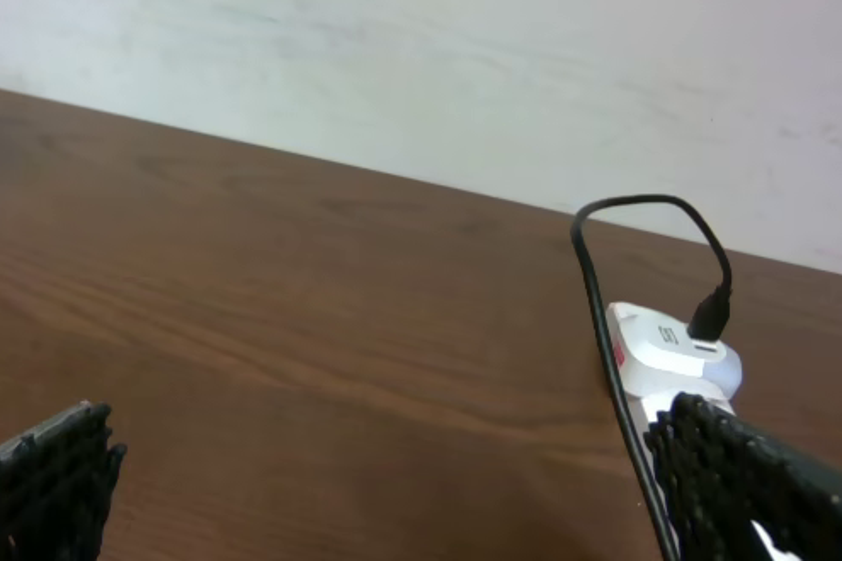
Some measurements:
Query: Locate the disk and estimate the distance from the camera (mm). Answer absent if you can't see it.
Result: absent
